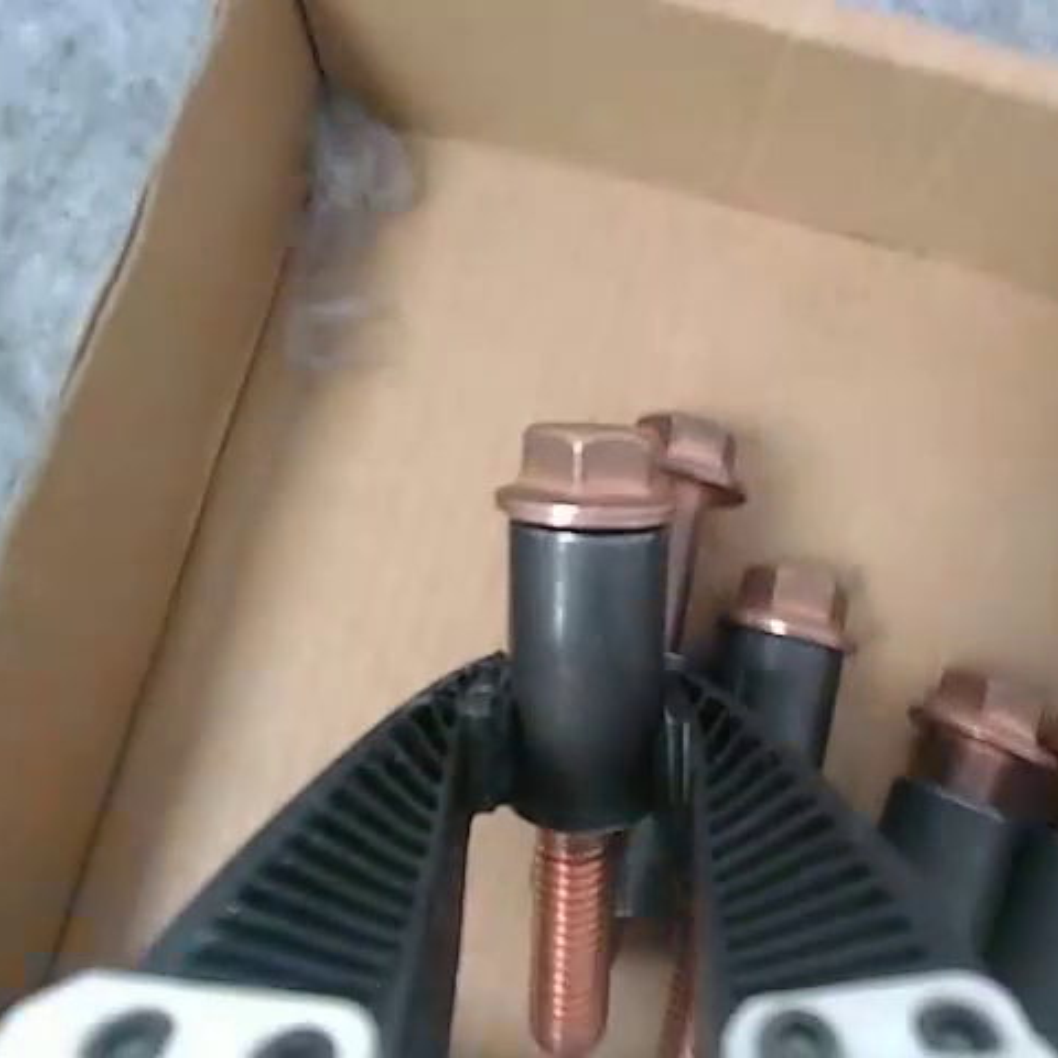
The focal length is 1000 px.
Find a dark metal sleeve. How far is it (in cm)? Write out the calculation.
Pixel: (587, 589)
Endpoints: (580, 830), (588, 535)
Span in pixels = √((588 − 580)² + (830 − 535)²) = 295 px
Real span ≈ 3.5 cm
Distance = focal length × real span / span in pixels = 1000 × 3.5 / 295 = 11.9 cm
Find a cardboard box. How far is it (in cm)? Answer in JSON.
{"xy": [999, 303], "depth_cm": 19.1}
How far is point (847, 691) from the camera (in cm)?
17.5
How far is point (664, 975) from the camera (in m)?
0.17
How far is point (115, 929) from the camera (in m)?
0.16
